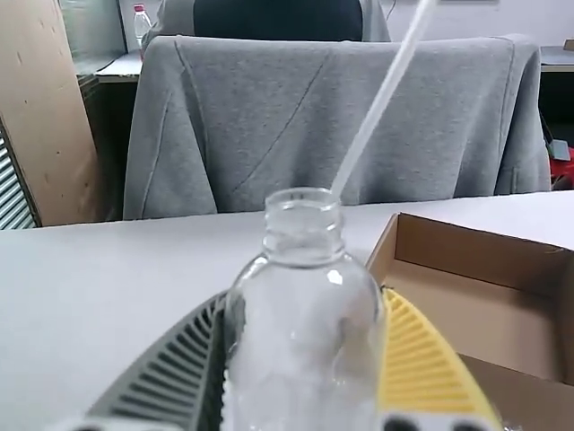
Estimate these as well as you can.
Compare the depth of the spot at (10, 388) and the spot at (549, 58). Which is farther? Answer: the spot at (549, 58)
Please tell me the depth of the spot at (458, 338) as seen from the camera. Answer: 31.1 centimeters
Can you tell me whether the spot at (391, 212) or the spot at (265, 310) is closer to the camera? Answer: the spot at (265, 310)
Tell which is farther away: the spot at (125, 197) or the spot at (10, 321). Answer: the spot at (125, 197)
